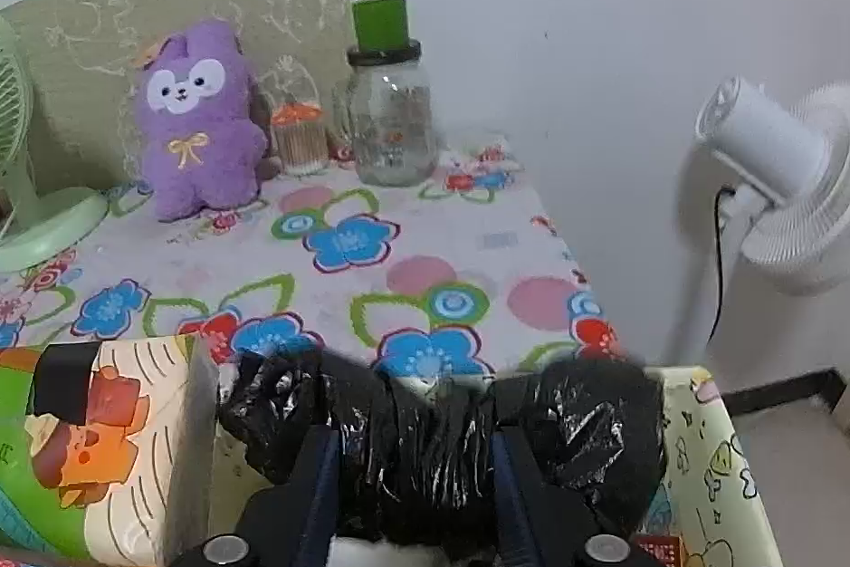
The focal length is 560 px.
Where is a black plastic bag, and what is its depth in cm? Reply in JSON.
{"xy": [415, 481], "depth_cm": 11.1}
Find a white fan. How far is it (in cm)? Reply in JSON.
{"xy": [822, 195], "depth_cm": 49.8}
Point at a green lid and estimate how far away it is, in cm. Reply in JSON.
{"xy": [379, 19], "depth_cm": 46.5}
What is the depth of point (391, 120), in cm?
51.5
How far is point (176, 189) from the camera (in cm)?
53.2
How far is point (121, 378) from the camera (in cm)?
10.9
